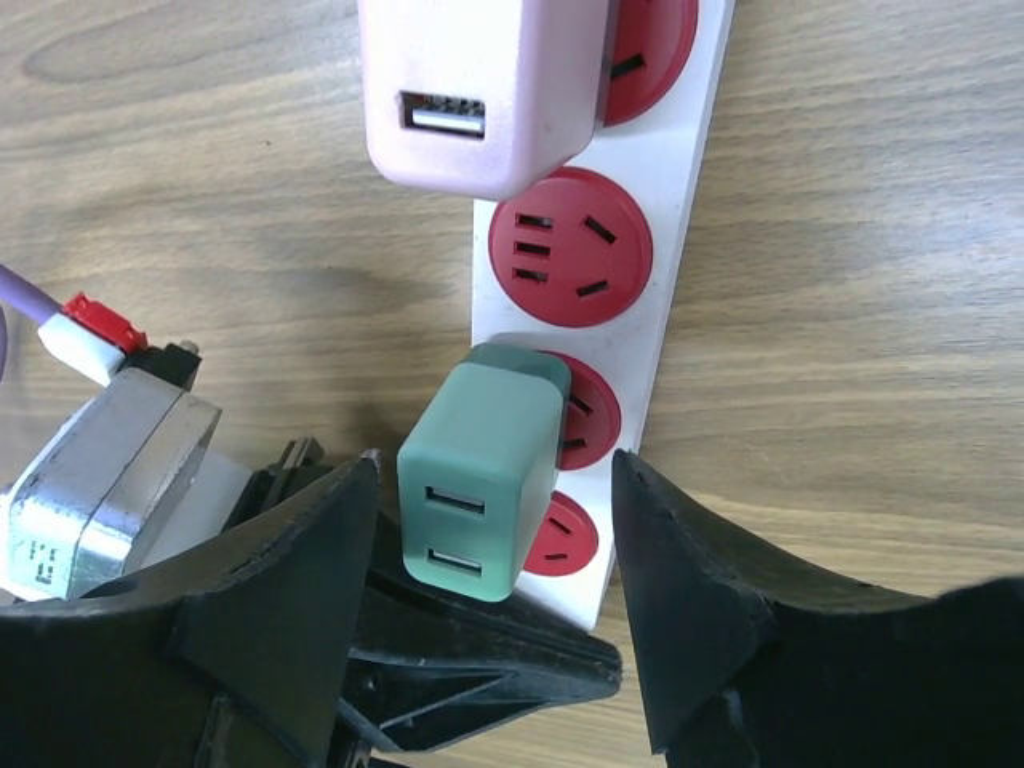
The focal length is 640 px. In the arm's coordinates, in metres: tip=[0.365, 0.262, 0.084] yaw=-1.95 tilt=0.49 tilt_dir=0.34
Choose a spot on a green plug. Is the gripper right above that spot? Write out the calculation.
Green plug: at (477, 460)
Spot straight below the gripper: (492, 470)
Gap right in the picture ≈ 0.004 m
Gap up in the picture ≈ 0.017 m
Picture right, in the arm's axes = (cos(yaw), sin(yaw)) = (cos(-1.95), sin(-1.95)) = (-0.370, -0.929)
Picture up, in the arm's axes = (-sin(yaw), cos(yaw)) = (0.929, -0.370)
Move = gap right * picture right + gap up * picture up = 0.004 * (-0.370, -0.929) + 0.017 * (0.929, -0.370) = (0.014, -0.010) m
New position = tip + move = (0.365, 0.262) + (0.014, -0.010) = (0.379, 0.252) m
Length of the move = sqrt(0.014^2 + (-0.010)^2) = 0.017 m
Lined up (within 0.02 m)? 0.017 < 0.02, so yes
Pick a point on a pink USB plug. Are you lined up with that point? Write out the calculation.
Pink USB plug: at (482, 88)
Spot straight below the gripper: (492, 470)
Gap right in the picture ≈ 0.012 m
Gap up in the picture ≈ 0.083 m
Picture right, in the arm's axes = (cos(yaw), sin(yaw)) = (cos(-1.95), sin(-1.95)) = (-0.370, -0.929)
Picture up, in the arm's axes = (-sin(yaw), cos(yaw)) = (0.929, -0.370)
Move = gap right * picture right + gap up * picture up = 0.012 * (-0.370, -0.929) + 0.083 * (0.929, -0.370) = (0.073, -0.042) m
New position = tip + move = (0.365, 0.262) + (0.073, -0.042) = (0.438, 0.220) m
Length of the move = sqrt(0.073^2 + (-0.042)^2) = 0.084 m
Lined up (within 0.02 m)? 0.084 >= 0.02, so no
